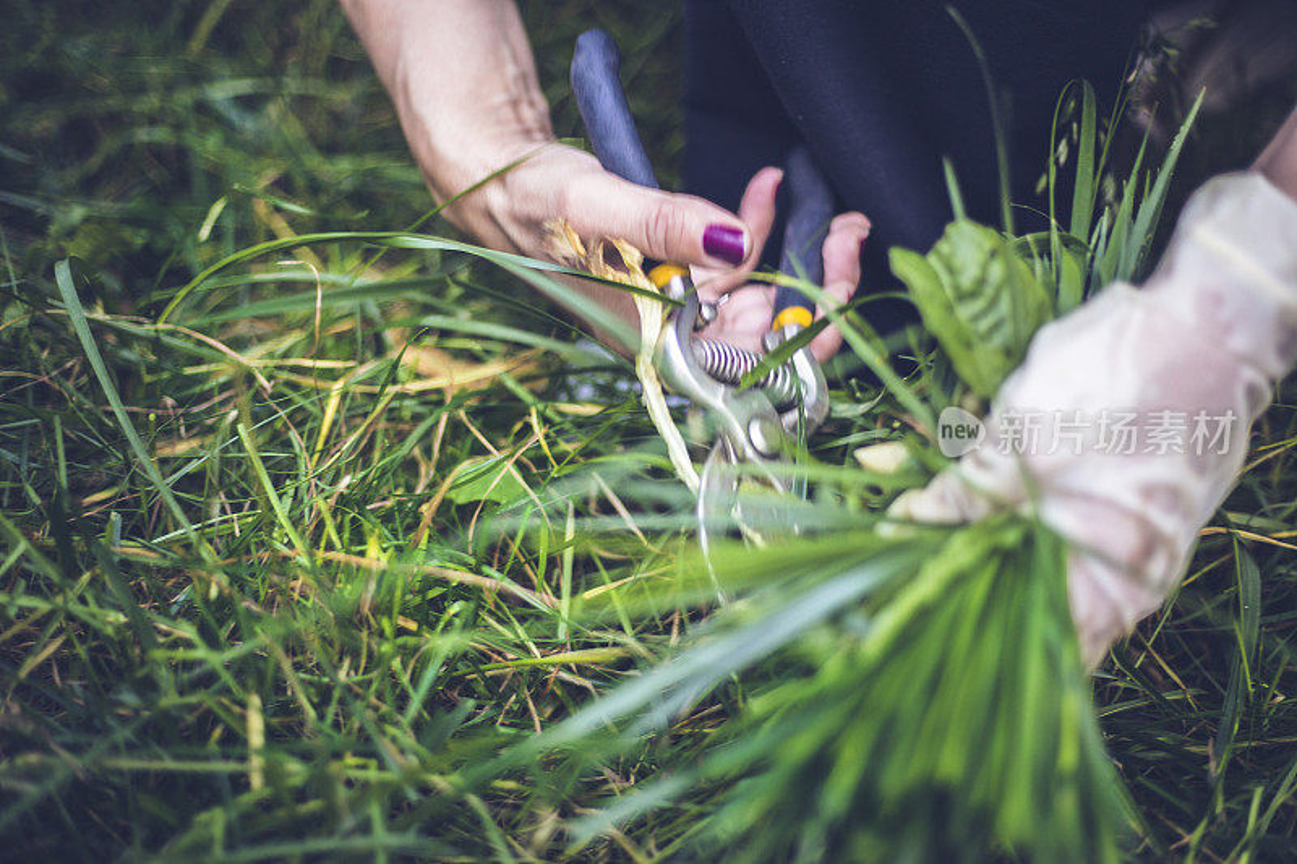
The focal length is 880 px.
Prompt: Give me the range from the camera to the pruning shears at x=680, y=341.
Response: Its depth is about 0.280 m.

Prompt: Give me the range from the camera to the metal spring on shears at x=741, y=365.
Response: Its depth is about 0.290 m.

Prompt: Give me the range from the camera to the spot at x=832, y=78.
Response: Its depth is about 0.326 m.

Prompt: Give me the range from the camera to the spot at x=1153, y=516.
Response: Its depth is about 0.204 m.

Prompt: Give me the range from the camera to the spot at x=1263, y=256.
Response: Its depth is about 0.207 m.

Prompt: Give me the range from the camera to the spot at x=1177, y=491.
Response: Its depth is about 0.206 m.

